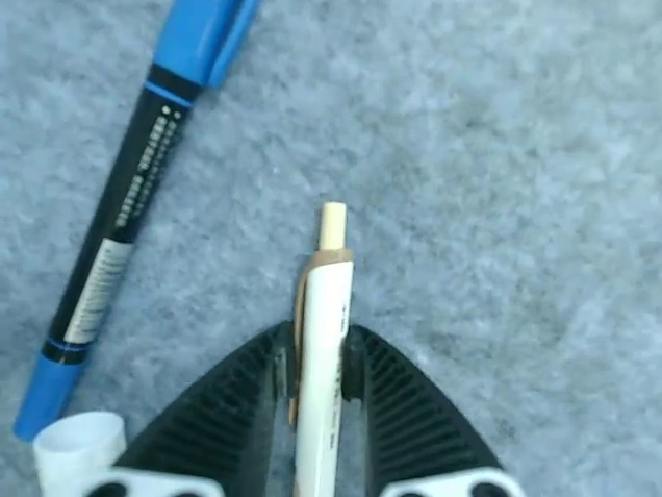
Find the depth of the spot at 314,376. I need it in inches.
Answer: around 4.4 in
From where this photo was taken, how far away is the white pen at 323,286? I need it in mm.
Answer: around 113 mm
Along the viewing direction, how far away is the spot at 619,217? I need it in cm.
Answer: around 11.1 cm
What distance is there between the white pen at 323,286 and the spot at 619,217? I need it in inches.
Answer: around 2.9 in
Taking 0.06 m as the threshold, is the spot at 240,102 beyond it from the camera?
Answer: yes
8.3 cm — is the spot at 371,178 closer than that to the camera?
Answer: no
